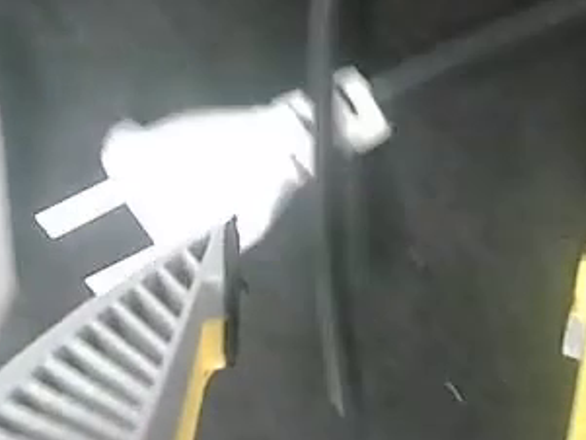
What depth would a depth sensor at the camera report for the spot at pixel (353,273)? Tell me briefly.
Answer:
The spot at pixel (353,273) has a depth from the camera of 5.6 inches.
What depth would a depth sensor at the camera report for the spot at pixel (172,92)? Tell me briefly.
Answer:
The spot at pixel (172,92) has a depth from the camera of 5.1 inches.
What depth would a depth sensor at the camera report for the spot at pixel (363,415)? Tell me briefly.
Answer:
The spot at pixel (363,415) has a depth from the camera of 6.1 inches.
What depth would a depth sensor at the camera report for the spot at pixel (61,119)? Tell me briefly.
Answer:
The spot at pixel (61,119) has a depth from the camera of 5.3 inches.
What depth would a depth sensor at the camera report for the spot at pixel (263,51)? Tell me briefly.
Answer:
The spot at pixel (263,51) has a depth from the camera of 5.0 inches.
